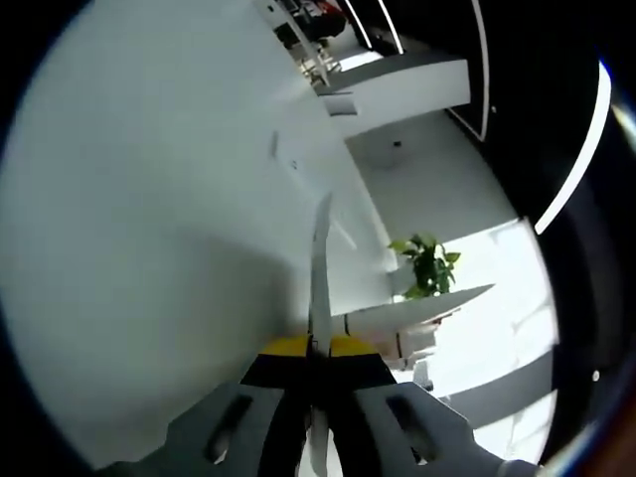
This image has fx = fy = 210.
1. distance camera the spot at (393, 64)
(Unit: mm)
Roughly 1851 mm.
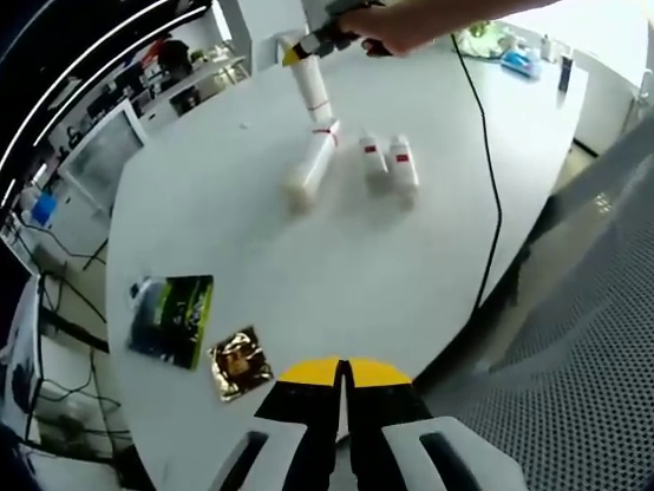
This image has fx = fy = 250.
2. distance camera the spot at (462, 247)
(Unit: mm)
Roughly 229 mm.
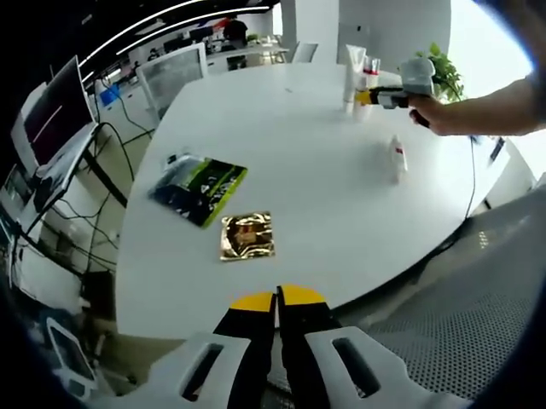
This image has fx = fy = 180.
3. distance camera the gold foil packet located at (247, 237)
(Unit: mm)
Roughly 216 mm.
